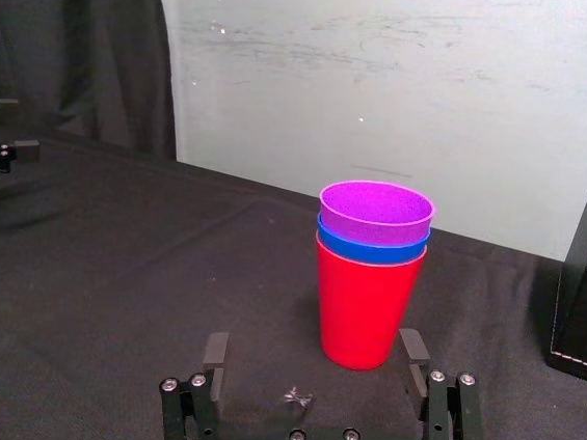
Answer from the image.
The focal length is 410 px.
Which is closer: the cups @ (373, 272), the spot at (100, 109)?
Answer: cups @ (373, 272)
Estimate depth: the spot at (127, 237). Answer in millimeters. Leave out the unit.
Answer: 395
